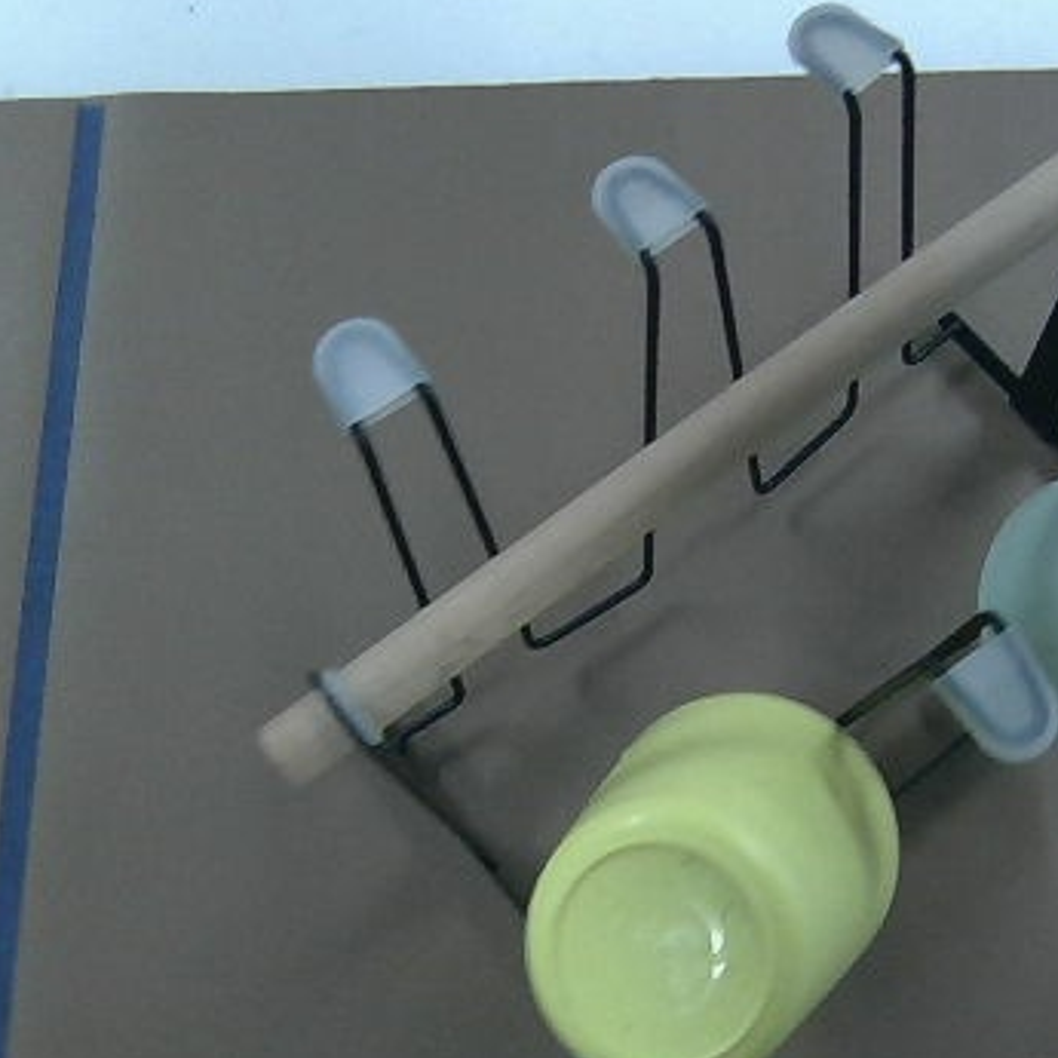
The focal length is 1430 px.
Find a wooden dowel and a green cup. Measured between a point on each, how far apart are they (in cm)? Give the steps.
Wooden dowel: at (599, 525), depth ~ 28.0 cm
Green cup: at (716, 887), depth ~ 26.9 cm
Difference in the image plane ~ 7.3 cm
Depth difference = 28.0 - 26.9 = 1.1 cm
Total distance = sqrt(difference in the image plane**2 + depth difference**2) = sqrt(7.3**2 + 1.1**2) = 7.4 cm
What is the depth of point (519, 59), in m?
0.639
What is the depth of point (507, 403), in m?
0.474
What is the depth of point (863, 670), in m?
0.449
